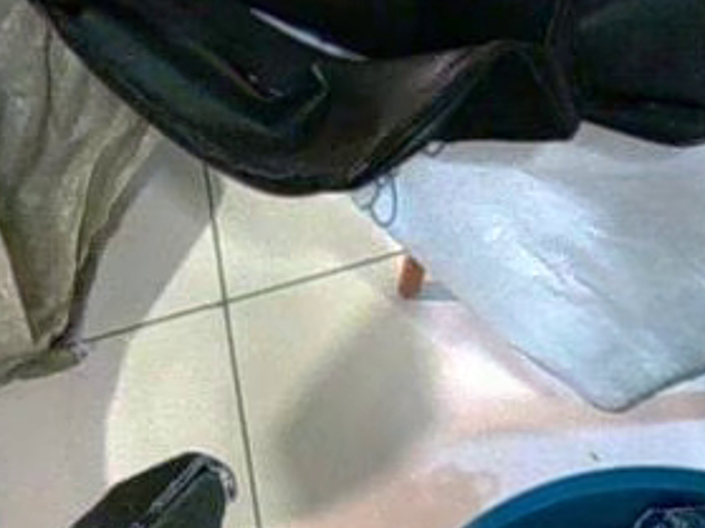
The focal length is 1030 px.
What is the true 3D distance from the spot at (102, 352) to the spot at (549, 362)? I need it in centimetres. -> Roughly 50.6 cm.
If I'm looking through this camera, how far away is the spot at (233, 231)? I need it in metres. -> Its depth is about 1.076 m.
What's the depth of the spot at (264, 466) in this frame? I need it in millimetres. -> 912 mm from the camera.
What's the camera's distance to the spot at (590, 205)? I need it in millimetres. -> Somewhere near 605 mm.
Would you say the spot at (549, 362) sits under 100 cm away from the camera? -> Yep.
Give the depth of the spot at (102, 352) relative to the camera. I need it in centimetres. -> Roughly 102.5 cm.
